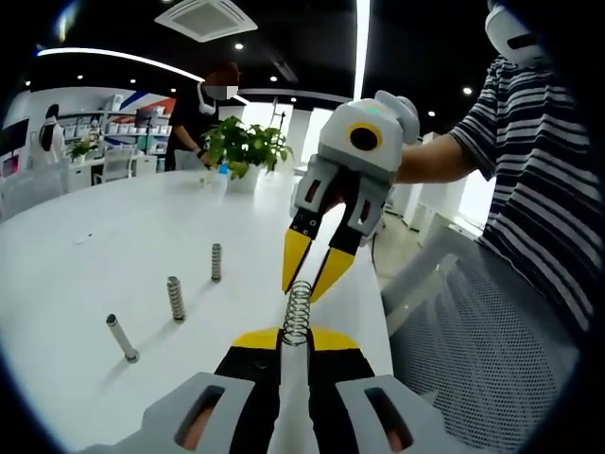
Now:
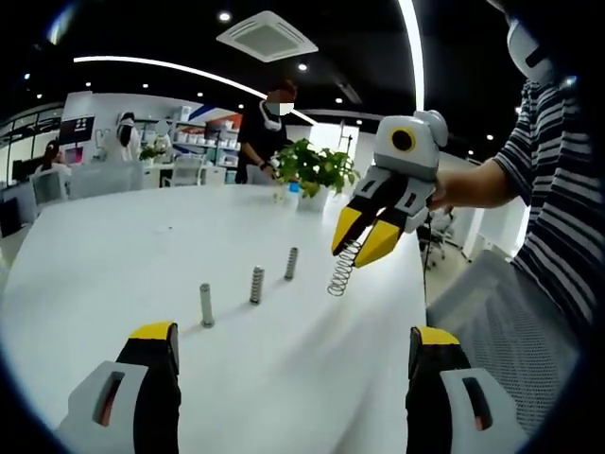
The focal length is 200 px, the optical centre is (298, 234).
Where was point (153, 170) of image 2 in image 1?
[84, 168]
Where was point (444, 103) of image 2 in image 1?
[384, 80]
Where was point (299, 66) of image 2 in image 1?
[235, 45]
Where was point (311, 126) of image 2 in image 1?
[244, 106]
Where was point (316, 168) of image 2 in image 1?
[244, 147]
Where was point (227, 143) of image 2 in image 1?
[158, 129]
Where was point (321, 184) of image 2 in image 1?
[251, 163]
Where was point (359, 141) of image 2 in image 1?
[293, 118]
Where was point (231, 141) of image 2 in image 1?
[162, 127]
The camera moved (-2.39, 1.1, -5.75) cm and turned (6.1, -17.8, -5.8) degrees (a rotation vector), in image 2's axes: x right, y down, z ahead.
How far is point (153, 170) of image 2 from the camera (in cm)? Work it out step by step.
In image 1: (84, 168)
Lens distortion: too large to triangulate
Estimated depth ≈ 206.0 cm
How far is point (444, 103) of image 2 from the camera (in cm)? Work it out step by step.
In image 1: (384, 80)
Lens distortion: too large to triangulate
Estimated depth ≈ 244.1 cm
